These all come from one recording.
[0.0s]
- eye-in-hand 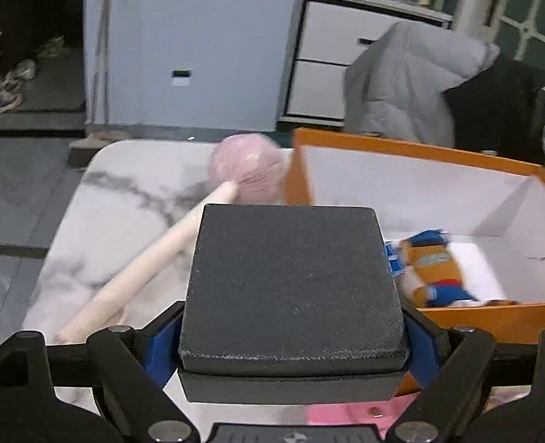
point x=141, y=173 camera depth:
48.7cm.
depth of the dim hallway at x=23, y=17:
226.5cm.
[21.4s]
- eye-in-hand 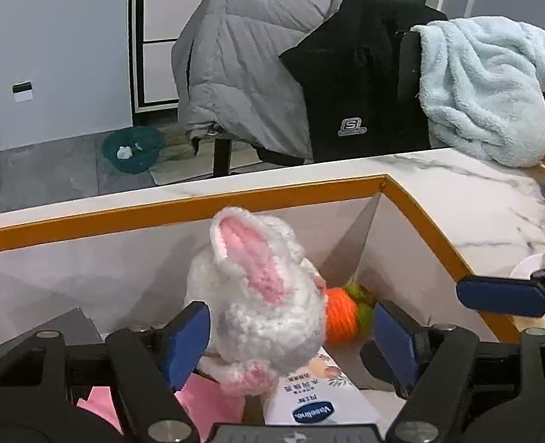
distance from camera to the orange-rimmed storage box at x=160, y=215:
22.7cm.
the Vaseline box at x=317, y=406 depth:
20.1cm.
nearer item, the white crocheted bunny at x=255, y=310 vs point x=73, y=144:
The white crocheted bunny at x=255, y=310.
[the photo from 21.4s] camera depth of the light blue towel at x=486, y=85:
53.1cm.
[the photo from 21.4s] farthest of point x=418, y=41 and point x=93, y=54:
Point x=93, y=54.
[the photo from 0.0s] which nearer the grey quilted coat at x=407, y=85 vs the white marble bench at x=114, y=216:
The white marble bench.
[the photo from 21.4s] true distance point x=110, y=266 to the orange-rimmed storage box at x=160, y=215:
4.6cm.
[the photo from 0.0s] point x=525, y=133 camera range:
72.2cm.
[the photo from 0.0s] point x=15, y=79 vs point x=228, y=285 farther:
Point x=15, y=79.
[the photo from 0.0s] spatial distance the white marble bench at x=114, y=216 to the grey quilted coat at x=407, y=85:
75.5cm.
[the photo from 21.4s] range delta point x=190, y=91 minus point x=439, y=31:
22.1cm.
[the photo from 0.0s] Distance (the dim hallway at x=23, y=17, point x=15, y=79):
46.7cm.
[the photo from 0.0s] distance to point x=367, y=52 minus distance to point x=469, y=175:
59.7cm.
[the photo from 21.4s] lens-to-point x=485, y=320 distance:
20.1cm.
